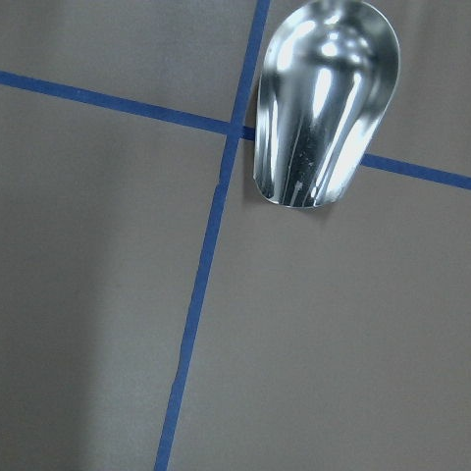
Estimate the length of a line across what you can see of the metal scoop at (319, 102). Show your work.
True size ≈ 9.2 cm
Edges: (258, 87), (382, 118)
Size in pixels = √((382 − 258)² + (118 − 87)²) = 128 px
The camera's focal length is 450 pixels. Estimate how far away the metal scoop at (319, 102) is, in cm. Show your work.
Depth = focal length × true size / size in pixels = 450 × 9.2 / 128 = 32.3 cm
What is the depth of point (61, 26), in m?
0.34
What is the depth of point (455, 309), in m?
0.37
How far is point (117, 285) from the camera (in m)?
0.35
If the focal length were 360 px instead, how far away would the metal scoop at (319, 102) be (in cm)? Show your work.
Depth = focal length × true size / size in pixels = 360 × 9.2 / 128 = 25.9 cm
